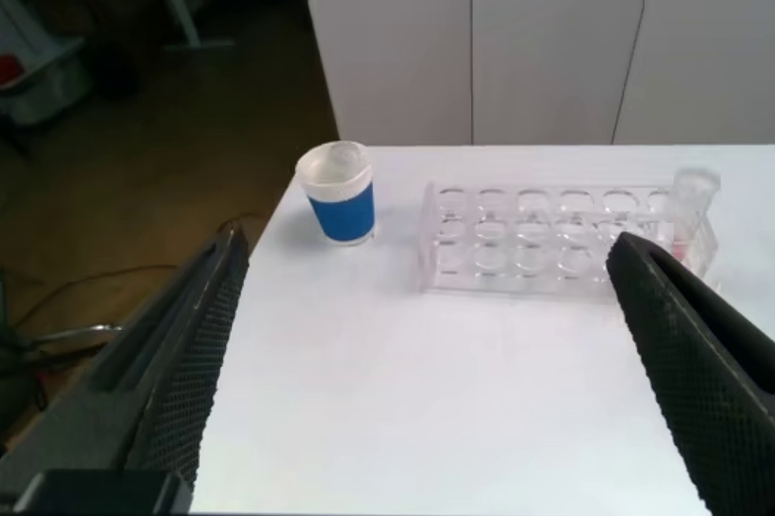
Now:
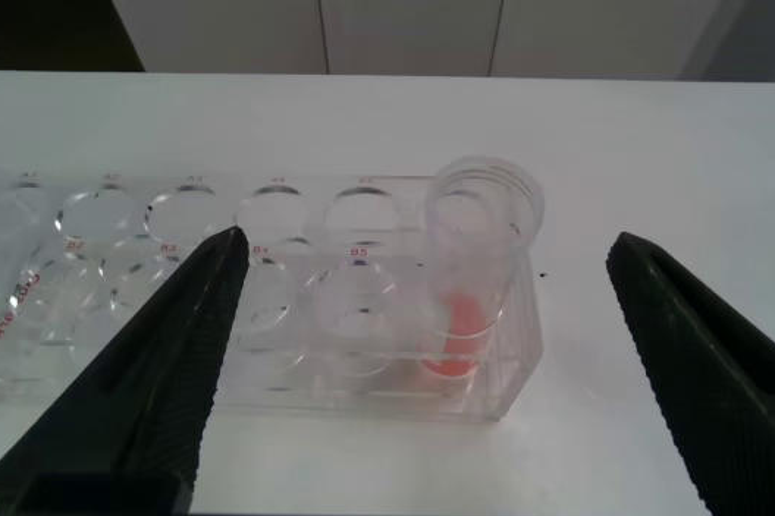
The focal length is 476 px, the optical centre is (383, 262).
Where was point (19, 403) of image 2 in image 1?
[438, 293]
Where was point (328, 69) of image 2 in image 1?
[472, 140]
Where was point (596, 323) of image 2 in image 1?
[738, 265]
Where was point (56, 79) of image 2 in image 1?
[389, 149]
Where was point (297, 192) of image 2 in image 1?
[584, 193]
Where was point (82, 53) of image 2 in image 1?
[262, 137]
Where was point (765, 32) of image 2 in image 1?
out of view
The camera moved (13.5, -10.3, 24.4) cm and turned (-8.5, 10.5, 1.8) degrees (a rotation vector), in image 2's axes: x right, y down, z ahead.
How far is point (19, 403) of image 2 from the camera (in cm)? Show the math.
Same point in image 1: (438, 293)
Lens distortion: small
With the camera's turn undone = (438, 293) rotated by (8.5, -10.5, -1.8) degrees = (350, 222)
Shift in x = 350 - 19 = 331 px
Pixels from centre = 350 - 383 = -33 px
Depth = (focal length * move right - pixels from centre * move ahead) / shift = (476 * 13.5 - (-33) * 24.4) / 331 = (6426 - (-805.2)) / 331 = 7231.2 / 331 = 21.8 cm
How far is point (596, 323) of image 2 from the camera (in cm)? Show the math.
Same point in image 1: (738, 265)
Lens distortion: small
With the camera's turn undone = (738, 265) rotated by (8.5, -10.5, -1.8) degrees = (619, 188)
Shift in y = 188 - 323 = -135 px
Pixels from centre = 188 - 262 = -74 px
Depth = (focal length * move down - pixels from centre * move ahead) / shift = (476 * (-10.3) - (-74) * 24.4) / (-135) = (-4902.8 - (-1805.6)) / (-135) = -3097.2 / (-135) = 22.9 cm
